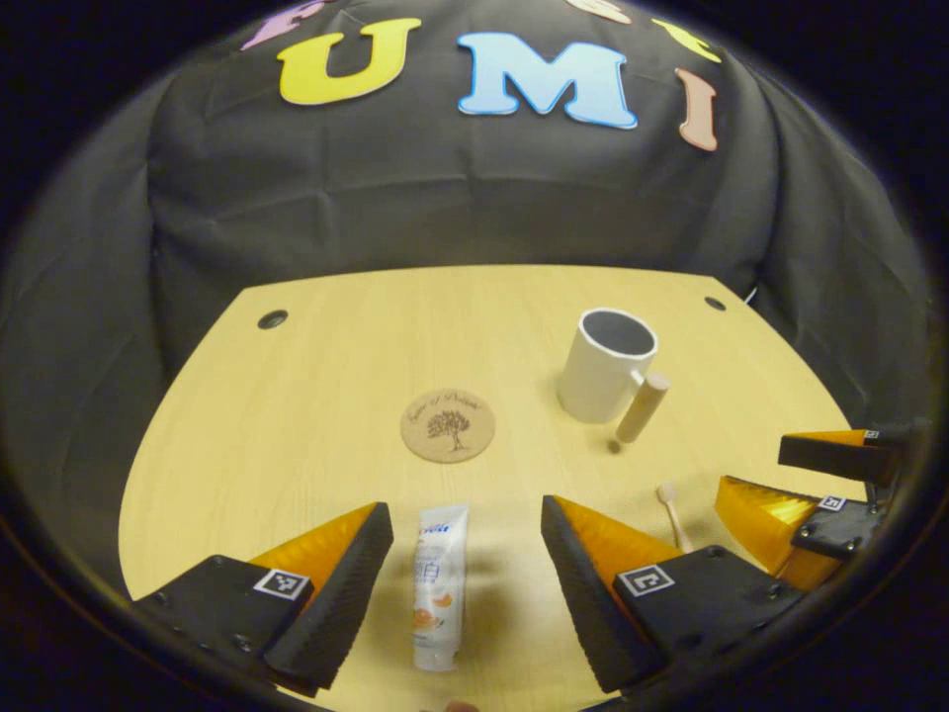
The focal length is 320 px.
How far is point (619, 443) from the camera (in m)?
0.31
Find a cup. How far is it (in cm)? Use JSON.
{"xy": [605, 382], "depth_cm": 28.7}
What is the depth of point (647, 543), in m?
0.08
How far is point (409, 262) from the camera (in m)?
0.75
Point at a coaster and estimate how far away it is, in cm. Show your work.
Position in the image: (447, 418)
Edges: (400, 426), (494, 426)
Apparent size = 494 - 400 = 94 px
Actual size ≈ 10.2 cm
Distance = focal length · actual size / apparent size = 320 · 10.2 / 94 = 34.7 cm
